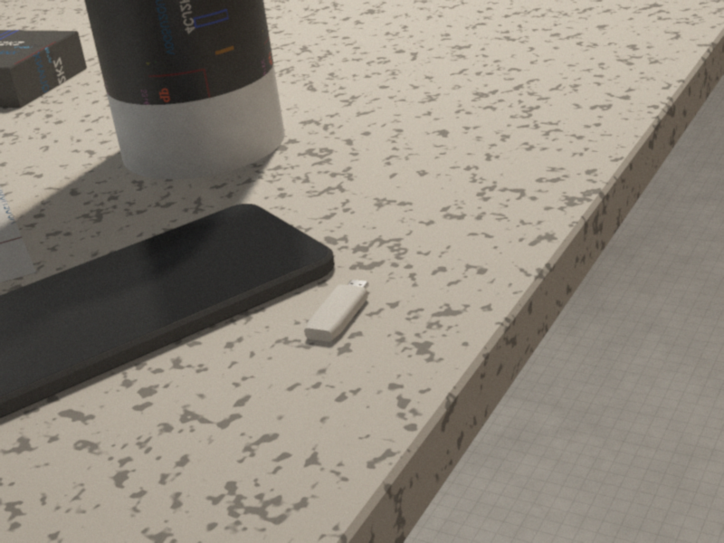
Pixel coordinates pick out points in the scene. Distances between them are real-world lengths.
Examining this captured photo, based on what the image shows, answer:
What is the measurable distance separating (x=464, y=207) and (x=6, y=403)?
0.705 feet

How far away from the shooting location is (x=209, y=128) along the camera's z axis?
55.7 cm

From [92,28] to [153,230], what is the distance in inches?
4.44

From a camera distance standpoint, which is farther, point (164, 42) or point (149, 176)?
point (149, 176)

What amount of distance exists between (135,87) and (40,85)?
0.185 metres

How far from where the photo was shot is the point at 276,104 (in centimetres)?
58.7

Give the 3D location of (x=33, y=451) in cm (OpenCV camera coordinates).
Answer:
(-11.1, 6.1, 38.0)

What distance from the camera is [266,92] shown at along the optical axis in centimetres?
57.4

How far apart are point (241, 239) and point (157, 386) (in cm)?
9.8

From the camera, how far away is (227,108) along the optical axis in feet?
1.825

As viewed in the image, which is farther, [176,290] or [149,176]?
[149,176]

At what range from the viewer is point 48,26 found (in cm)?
85.5

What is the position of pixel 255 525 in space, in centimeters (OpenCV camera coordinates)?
(-3.2, 7.5, 33.4)

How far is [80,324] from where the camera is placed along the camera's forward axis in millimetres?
435

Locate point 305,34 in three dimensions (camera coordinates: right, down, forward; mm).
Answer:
(-38, -160, 760)

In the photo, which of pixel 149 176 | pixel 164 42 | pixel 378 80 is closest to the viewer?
pixel 164 42

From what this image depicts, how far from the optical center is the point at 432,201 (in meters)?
0.513

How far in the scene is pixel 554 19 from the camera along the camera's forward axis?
72.6cm

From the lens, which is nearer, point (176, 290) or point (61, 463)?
point (61, 463)

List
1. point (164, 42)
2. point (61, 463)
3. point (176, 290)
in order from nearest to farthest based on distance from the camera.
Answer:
point (61, 463)
point (176, 290)
point (164, 42)

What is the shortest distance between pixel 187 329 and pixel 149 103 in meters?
0.164

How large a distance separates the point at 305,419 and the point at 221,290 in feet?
0.287

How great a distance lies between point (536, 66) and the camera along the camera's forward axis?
25.69 inches
